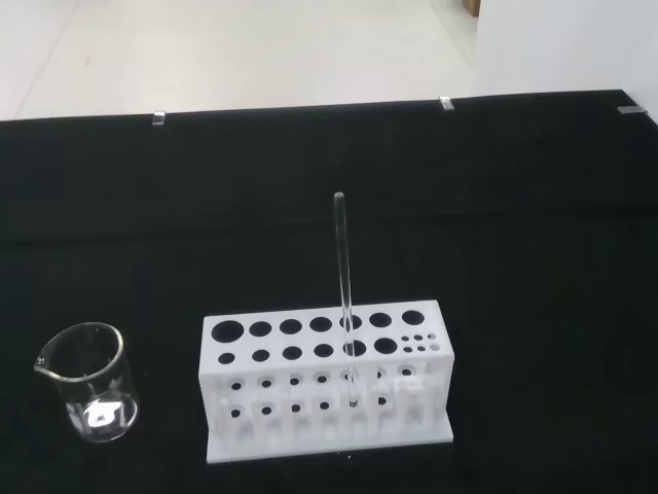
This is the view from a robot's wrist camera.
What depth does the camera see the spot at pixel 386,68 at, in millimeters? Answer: Depth: 2913 mm.
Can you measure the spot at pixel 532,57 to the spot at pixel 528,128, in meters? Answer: Approximately 0.563 m.
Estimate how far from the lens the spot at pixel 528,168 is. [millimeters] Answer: Roughly 963 mm from the viewpoint.
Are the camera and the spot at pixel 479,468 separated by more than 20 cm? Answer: Yep
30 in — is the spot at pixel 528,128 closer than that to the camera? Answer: Nope
